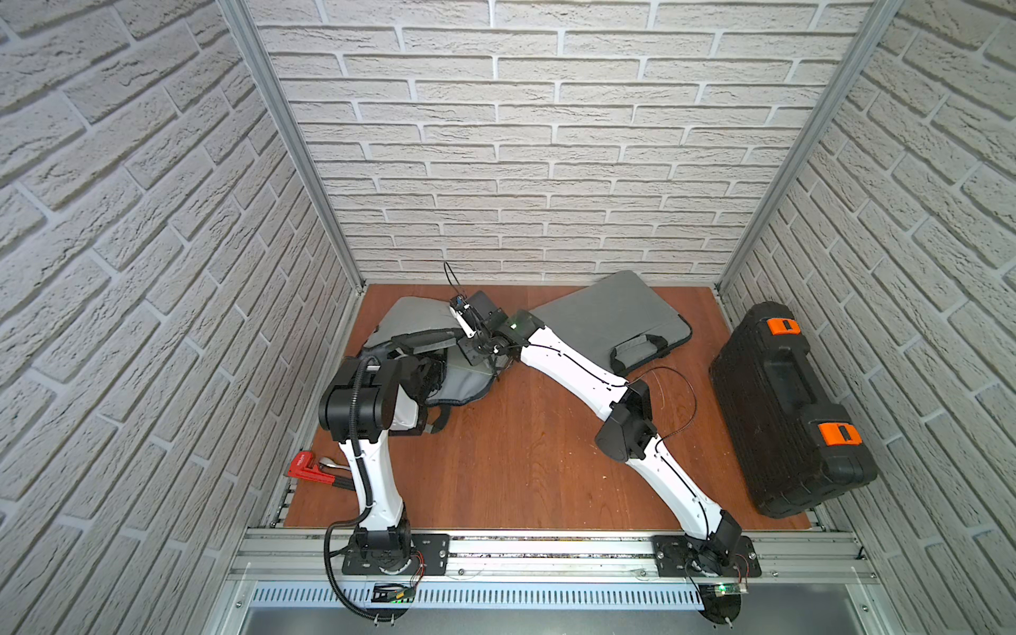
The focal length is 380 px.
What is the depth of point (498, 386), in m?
1.014
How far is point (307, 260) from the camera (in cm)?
98.6
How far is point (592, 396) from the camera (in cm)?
60.5
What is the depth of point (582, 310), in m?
1.132
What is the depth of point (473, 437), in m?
0.913
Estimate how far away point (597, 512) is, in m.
0.812
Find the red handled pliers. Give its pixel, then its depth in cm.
(302, 465), 85.1 cm
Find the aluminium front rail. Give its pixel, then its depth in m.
(266, 554), 0.768 m
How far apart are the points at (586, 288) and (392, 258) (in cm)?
61.3
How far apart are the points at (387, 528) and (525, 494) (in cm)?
30.3
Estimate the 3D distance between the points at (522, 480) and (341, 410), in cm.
46.0
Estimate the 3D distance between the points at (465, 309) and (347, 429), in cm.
27.8
